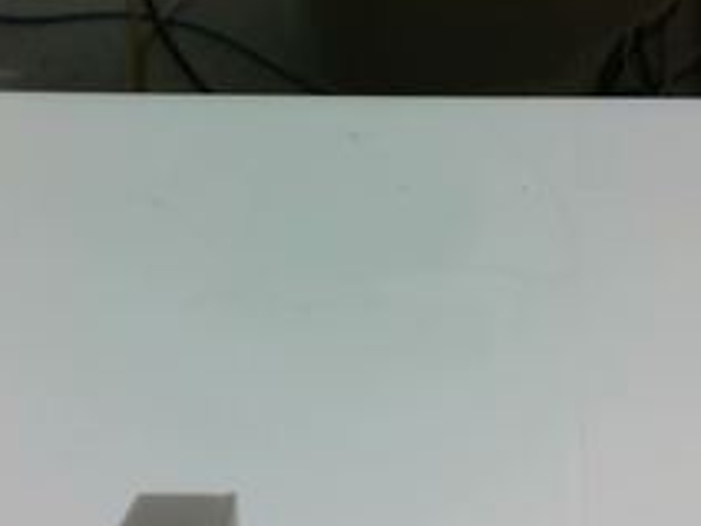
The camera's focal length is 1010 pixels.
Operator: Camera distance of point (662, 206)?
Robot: 34.0 centimetres
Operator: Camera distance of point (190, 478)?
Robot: 32.8 centimetres
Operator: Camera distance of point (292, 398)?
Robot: 33.0 centimetres
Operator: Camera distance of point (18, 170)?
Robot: 32.4 centimetres
